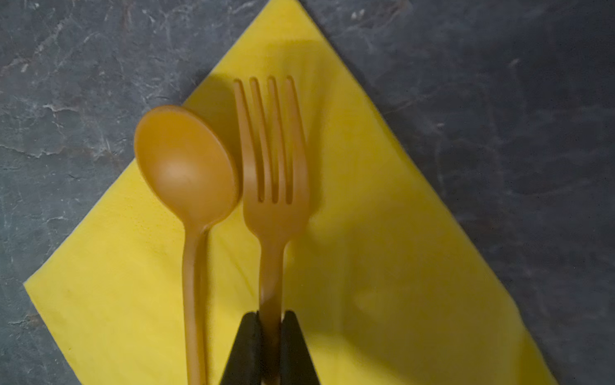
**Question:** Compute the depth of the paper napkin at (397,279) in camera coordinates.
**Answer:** 9.7 cm

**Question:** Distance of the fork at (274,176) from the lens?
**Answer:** 8.9 cm

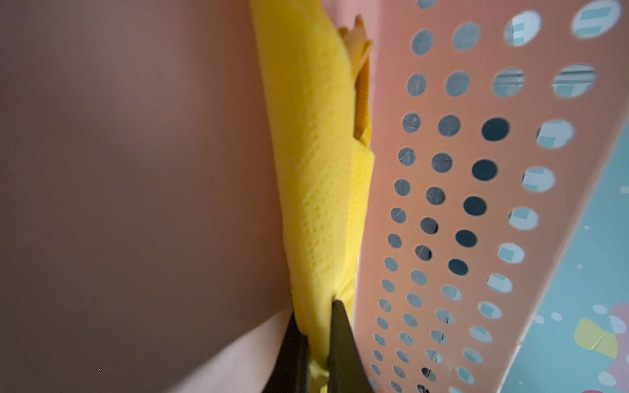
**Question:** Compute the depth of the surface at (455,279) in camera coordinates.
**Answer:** 11.0 cm

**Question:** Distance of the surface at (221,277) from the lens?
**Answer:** 7.3 cm

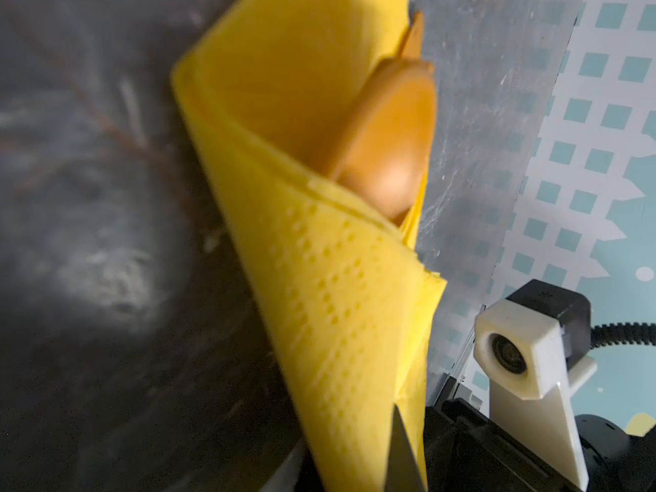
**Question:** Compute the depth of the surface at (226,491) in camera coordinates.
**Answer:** 7.6 cm

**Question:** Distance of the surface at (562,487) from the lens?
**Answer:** 15.3 cm

